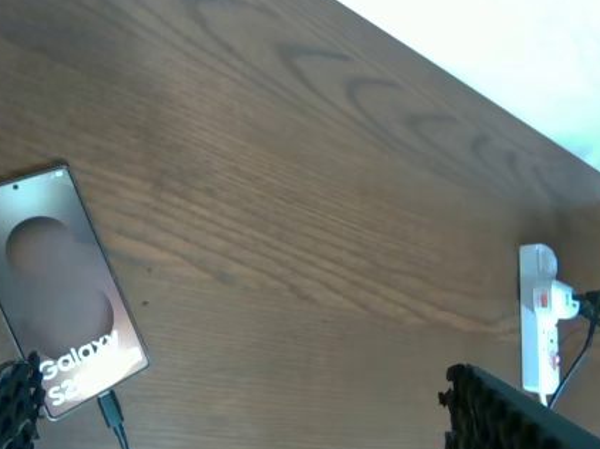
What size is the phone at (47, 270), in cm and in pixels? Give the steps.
True size: about 16.0 cm
Opposite edges: (10, 182), (100, 392)
Size in pixels = sqrt((100 - 10)^2 + (392 - 182)^2) = 228 px
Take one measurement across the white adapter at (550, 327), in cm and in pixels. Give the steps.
True size: about 20.1 cm
Opposite edges: (548, 247), (552, 392)
Size in pixels = sqrt((552 - 548)^2 + (392 - 247)^2) = 145 px
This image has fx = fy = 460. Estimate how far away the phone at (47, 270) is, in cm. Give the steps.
Distance = focal length * true size / size in pixels = 460 * 16.0 / 228 = 32.3 cm
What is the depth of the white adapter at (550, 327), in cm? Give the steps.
Distance = focal length * true size / size in pixels = 460 * 20.1 / 145 = 63.8 cm
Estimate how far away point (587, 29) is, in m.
0.538
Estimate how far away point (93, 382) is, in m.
0.326
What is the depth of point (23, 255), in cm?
31.4
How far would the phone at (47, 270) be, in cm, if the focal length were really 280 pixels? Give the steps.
Distance = focal length * true size / size in pixels = 280 * 16.0 / 228 = 19.6 cm
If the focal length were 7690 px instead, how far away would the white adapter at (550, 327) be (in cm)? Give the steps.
Distance = focal length * true size / size in pixels = 7690 * 20.1 / 145 = 1066.0 cm
